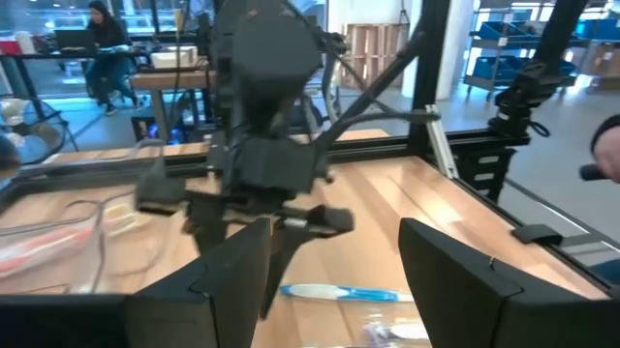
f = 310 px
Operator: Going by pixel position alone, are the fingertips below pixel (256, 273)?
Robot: No.
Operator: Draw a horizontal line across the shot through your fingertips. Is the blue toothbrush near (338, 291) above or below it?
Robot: Below.
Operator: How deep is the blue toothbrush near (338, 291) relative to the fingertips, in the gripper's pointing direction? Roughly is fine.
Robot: Roughly 16 cm.
